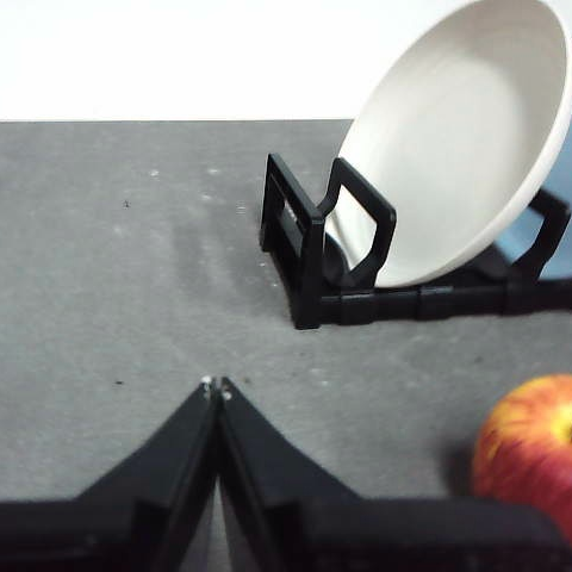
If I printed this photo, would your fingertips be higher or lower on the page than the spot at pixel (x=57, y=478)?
Higher
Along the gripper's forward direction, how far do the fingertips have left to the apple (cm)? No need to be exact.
6 cm
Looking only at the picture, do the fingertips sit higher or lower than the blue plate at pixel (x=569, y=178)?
Lower
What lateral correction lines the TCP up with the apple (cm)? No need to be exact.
Right 11 cm
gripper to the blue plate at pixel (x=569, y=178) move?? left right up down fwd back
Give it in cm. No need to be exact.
Right 27 cm / up 0 cm / forward 31 cm
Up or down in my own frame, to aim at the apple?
Down
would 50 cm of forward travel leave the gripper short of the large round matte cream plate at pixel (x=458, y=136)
No
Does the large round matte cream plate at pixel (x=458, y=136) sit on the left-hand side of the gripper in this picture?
No
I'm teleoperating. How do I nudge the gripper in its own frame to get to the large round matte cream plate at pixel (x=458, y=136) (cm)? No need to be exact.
Right 17 cm / up 4 cm / forward 28 cm
